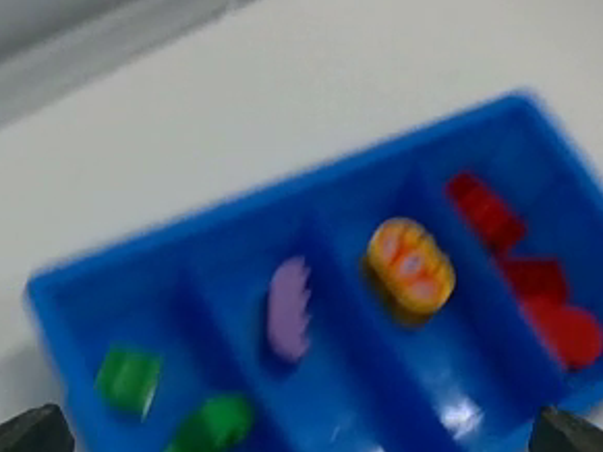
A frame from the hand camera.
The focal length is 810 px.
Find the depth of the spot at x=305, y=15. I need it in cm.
66.0

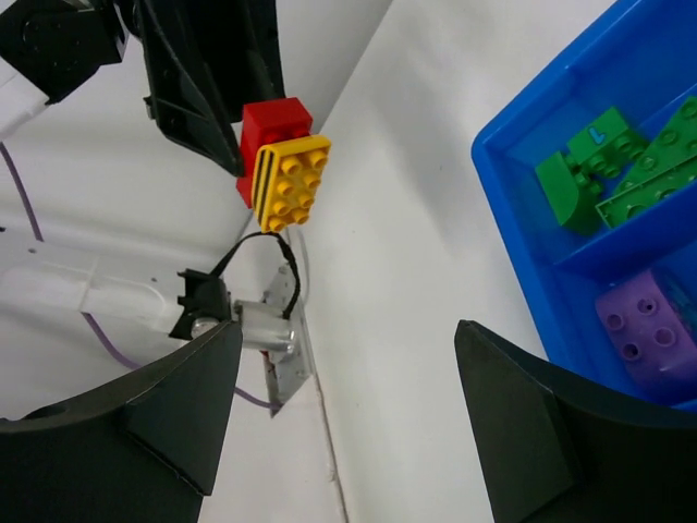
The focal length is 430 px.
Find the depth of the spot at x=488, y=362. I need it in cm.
11.7

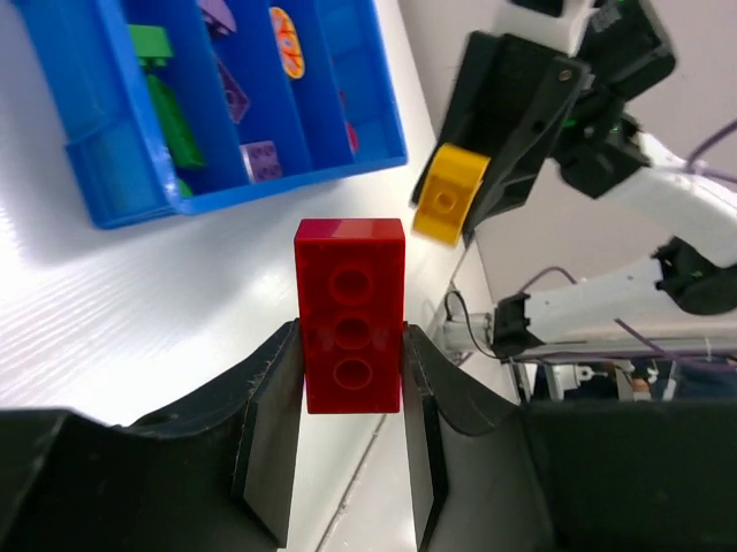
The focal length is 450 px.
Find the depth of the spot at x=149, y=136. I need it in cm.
23.9

